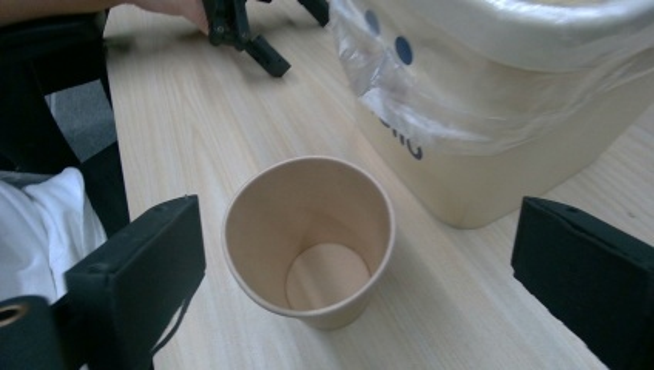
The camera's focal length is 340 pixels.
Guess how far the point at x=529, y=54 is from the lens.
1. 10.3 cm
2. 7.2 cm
1
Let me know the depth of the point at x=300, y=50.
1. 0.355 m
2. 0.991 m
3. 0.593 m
1
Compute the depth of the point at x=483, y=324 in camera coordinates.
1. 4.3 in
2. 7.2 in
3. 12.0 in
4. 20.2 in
2
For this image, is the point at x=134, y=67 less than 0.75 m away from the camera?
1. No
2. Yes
2
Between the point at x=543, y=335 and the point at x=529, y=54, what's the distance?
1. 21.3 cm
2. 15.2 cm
2
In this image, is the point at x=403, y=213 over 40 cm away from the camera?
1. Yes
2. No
2
